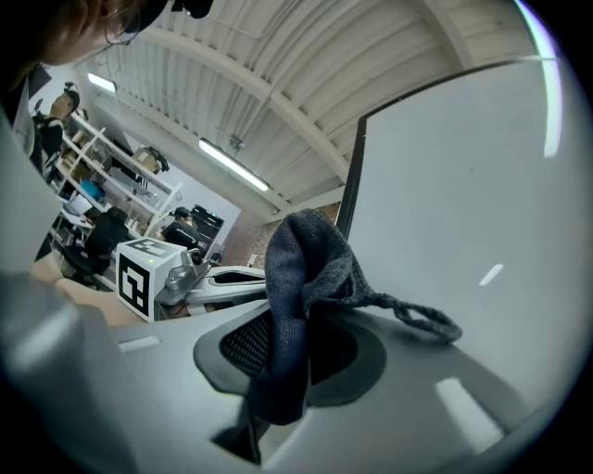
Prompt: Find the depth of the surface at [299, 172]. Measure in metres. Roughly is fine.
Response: About 2.01m

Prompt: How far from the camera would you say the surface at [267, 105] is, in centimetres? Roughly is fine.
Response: About 105cm

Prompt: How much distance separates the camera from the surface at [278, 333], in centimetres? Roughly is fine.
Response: About 8cm

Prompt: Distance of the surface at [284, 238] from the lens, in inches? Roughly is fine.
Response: About 4in

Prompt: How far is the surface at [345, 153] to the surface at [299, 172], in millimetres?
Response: About 764mm

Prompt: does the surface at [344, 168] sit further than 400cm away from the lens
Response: Nope

